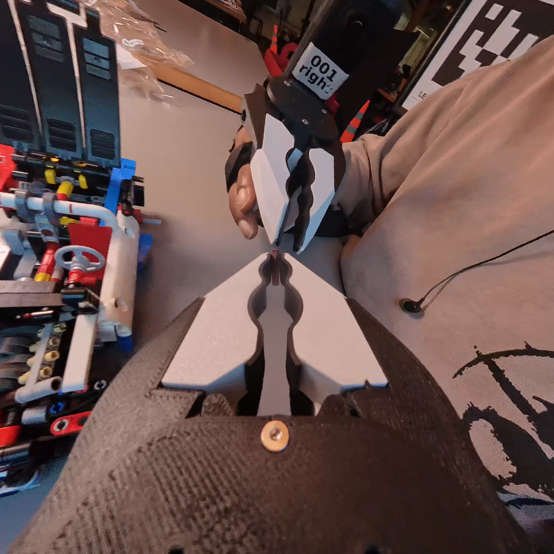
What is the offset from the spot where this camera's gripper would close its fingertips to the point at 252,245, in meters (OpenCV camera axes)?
(-0.030, -0.024, 0.136)

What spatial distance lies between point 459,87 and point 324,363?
1.288 ft

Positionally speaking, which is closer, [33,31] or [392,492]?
[392,492]

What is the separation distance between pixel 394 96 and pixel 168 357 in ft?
14.660

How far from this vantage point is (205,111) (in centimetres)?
49.2

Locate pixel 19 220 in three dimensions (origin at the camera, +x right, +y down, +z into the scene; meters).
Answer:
(-0.196, -0.043, 0.177)

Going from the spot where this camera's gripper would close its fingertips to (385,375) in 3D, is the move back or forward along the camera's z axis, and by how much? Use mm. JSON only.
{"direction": "back", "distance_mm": 86}

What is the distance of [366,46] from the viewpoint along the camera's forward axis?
0.547 feet

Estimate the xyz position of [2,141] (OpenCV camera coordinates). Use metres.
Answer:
(-0.193, -0.095, 0.164)

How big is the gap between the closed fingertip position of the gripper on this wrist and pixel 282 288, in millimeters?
114

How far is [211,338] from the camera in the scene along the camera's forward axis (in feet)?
0.256

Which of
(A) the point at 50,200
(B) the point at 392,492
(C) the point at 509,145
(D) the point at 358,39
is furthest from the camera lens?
(C) the point at 509,145

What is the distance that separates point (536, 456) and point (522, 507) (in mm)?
43

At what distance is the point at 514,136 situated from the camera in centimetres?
21.1

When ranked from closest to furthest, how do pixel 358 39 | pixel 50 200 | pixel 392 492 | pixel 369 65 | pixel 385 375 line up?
pixel 392 492
pixel 385 375
pixel 50 200
pixel 358 39
pixel 369 65

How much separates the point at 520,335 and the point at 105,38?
1.204 feet

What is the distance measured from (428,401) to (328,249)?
0.300 meters

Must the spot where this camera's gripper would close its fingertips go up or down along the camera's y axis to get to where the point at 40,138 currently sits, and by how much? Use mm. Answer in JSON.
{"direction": "up", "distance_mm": 87}

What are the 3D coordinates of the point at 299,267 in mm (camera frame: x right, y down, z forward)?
(11, -5, 117)

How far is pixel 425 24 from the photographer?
14.410 ft

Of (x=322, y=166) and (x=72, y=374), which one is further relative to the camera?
(x=322, y=166)

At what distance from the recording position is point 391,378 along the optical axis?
66 millimetres

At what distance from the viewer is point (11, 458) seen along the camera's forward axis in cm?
9.6

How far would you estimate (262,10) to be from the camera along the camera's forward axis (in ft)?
14.795

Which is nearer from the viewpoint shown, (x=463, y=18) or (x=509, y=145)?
(x=509, y=145)

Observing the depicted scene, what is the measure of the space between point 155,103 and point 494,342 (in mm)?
594

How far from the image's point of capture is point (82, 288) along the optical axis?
10.7 cm
